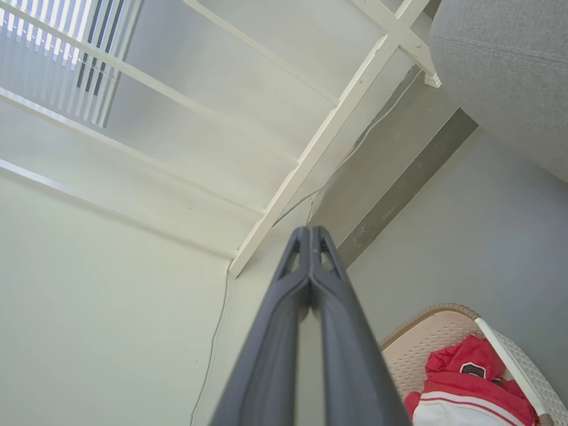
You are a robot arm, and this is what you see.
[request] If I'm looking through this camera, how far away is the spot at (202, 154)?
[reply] About 996 mm from the camera.
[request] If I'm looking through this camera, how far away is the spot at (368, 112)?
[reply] About 920 mm from the camera.
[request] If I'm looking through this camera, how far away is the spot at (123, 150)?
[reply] About 744 mm from the camera.
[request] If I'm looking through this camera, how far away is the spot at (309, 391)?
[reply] About 762 mm from the camera.
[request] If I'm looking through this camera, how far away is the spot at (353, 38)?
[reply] About 846 mm from the camera.
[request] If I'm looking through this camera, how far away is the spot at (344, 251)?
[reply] About 789 mm from the camera.
